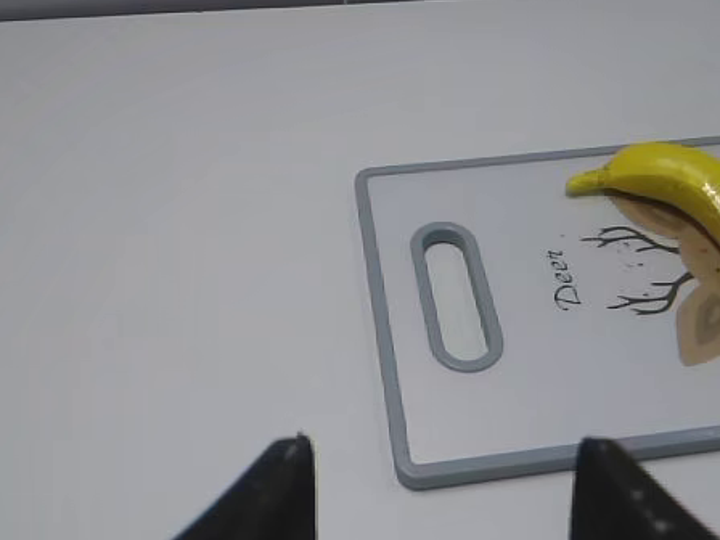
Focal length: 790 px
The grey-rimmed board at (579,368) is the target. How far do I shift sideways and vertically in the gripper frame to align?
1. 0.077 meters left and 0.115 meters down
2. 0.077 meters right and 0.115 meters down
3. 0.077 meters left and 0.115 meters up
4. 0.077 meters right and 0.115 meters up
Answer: 2.
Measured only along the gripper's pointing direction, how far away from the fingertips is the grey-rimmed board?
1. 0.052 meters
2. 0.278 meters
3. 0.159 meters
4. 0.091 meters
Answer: 2.
